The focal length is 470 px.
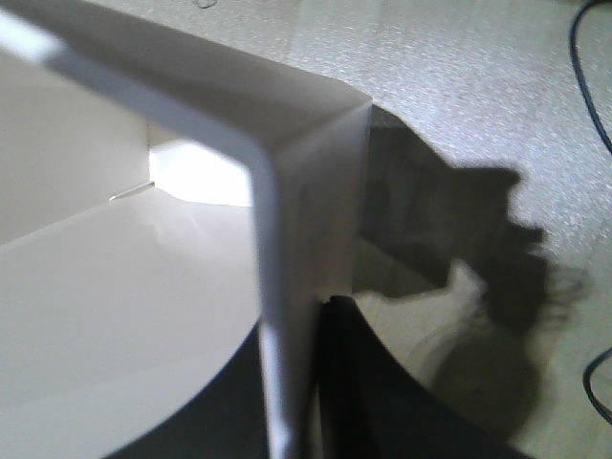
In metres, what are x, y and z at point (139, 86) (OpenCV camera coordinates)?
(-0.029, -0.022, 0.081)

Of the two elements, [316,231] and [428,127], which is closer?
[316,231]

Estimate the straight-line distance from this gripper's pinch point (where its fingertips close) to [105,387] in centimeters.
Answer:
18.4

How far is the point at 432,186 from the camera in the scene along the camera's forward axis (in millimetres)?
651

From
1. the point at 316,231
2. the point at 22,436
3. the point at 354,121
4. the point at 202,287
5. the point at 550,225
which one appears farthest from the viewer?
the point at 550,225

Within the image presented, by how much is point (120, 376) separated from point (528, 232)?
21.12 inches

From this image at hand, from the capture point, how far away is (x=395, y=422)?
2.91 inches

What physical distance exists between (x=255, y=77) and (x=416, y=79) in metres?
0.541

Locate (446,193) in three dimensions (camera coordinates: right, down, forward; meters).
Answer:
(0.188, -0.027, 0.648)

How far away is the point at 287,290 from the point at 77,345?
0.252m

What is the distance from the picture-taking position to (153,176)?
0.572 metres

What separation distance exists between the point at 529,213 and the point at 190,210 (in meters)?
0.427

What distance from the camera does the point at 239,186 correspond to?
0.553 m

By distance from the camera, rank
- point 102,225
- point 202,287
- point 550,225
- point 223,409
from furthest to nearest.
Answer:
point 550,225 > point 102,225 > point 202,287 > point 223,409

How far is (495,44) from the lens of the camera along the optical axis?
60.7 cm

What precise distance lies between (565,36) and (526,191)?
0.629 feet

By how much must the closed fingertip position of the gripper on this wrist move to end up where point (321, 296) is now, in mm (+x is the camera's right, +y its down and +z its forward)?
(4, -7, 8)

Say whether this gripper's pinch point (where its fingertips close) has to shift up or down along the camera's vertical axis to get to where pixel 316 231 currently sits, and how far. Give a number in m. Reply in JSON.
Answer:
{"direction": "up", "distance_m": 0.026}

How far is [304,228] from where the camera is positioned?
0.088 metres

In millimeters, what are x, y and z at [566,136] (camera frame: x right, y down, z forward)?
(323, -96, 600)

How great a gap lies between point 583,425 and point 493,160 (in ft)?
1.194

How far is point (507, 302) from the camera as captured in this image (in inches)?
25.20

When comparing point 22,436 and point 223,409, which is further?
point 22,436

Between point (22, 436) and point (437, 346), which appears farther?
point (437, 346)

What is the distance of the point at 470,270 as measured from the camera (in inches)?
25.57

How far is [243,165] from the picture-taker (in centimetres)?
7.5

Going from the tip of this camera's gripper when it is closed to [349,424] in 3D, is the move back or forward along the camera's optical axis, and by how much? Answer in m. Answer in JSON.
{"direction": "back", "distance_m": 0.040}
